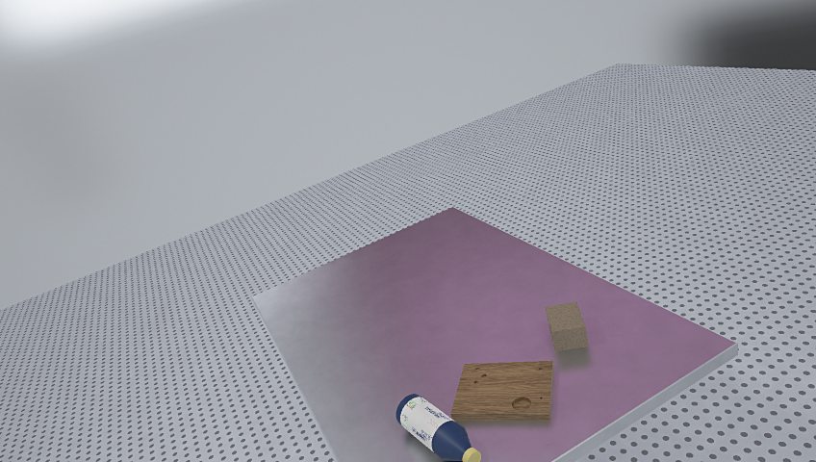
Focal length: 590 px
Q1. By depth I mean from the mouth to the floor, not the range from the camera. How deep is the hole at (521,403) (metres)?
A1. 0.009

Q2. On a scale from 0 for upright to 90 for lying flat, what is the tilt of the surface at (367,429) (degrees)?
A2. 90

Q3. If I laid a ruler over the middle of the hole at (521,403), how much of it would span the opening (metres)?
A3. 0.036

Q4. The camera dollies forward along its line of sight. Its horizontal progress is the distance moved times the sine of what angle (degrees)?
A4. 66

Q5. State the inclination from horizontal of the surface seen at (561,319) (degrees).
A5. 0

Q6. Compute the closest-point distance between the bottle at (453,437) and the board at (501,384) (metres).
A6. 0.021

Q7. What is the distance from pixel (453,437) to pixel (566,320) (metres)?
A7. 0.370

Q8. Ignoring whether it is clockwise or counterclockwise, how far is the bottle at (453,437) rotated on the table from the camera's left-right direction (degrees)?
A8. 54

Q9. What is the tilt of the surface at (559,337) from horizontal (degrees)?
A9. 89

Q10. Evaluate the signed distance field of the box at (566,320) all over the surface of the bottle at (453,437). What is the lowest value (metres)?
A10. 0.282

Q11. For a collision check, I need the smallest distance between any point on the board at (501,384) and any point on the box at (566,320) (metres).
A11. 0.047

